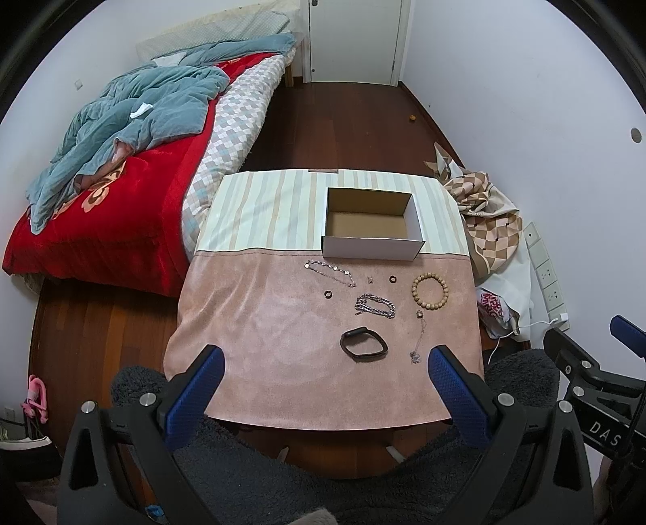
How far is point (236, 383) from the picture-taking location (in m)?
0.354

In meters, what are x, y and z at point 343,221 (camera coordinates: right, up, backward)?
(0.038, 0.109, -0.500)

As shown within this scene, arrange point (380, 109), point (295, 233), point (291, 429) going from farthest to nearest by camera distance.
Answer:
1. point (380, 109)
2. point (295, 233)
3. point (291, 429)

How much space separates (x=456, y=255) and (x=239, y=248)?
1.457ft

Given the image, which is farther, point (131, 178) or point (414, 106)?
point (414, 106)

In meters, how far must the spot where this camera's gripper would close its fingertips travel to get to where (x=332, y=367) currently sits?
0.266

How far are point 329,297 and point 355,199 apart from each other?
0.675ft

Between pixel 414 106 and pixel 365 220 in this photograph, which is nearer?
pixel 365 220

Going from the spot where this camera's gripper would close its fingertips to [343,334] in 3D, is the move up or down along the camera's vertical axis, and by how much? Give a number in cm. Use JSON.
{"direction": "down", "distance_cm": 6.2}

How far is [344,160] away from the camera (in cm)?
125.6

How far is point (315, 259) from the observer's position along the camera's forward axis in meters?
0.459

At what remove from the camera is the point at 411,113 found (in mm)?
1576

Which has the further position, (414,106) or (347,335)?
(414,106)

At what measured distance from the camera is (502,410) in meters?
0.057

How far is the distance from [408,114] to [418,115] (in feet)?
0.335

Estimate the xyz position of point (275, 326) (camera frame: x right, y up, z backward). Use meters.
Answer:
(-0.081, -0.087, -0.401)

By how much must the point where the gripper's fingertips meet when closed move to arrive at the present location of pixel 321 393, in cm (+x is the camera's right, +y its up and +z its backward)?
(-0.6, -14.9, -22.2)

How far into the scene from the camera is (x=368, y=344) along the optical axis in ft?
1.276

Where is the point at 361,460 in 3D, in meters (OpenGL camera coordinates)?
(0.121, -0.622, -0.650)

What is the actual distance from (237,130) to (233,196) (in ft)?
1.033

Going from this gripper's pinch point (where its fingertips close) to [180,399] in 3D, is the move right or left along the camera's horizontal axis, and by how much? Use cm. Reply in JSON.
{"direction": "left", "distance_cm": 5.0}

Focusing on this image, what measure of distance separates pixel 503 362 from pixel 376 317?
27.9 cm

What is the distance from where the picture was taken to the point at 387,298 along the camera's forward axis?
1.396 feet

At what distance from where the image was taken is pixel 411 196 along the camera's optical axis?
1.493 feet

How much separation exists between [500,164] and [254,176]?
105.2 centimetres

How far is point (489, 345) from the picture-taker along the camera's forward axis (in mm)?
785

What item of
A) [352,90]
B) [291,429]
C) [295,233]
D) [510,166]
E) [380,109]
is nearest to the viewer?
[291,429]
